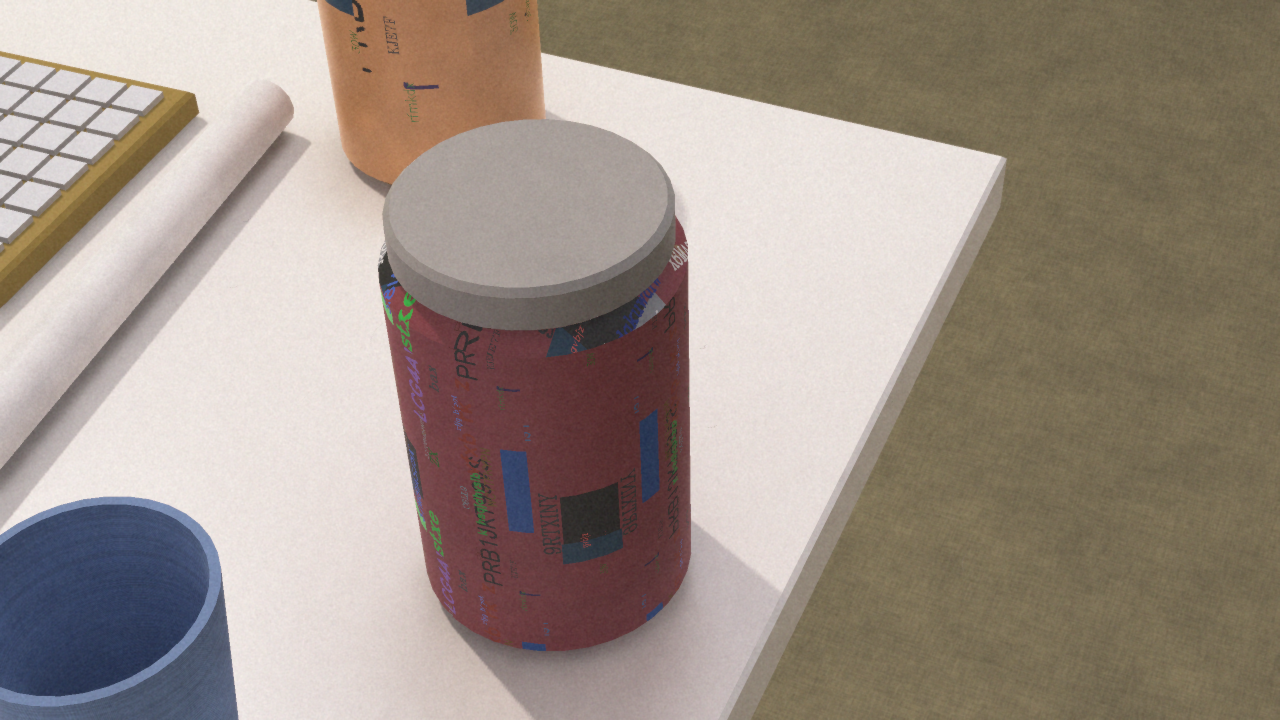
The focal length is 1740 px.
the depth at point <1144, 691>? Measure in cm. Leave out the unit.
134.5
For this image, determine the depth of point <747, 625>. Measure in cm. Leave out the unit.
55.8
Along the viewing direction, how far away is the jar at <543, 378>? Measure in cm. Leave out the unit.
46.7
Estimate how far from the lens point <65, 374> is. Measure in cm. Leave out the unit.
63.4
Need depth of point <1148, 377> from the camera. Measure in cm. Leave out the unit.
160.7
Quick one: depth of point <506, 301>? Measure in cm. Leave out the unit.
45.4
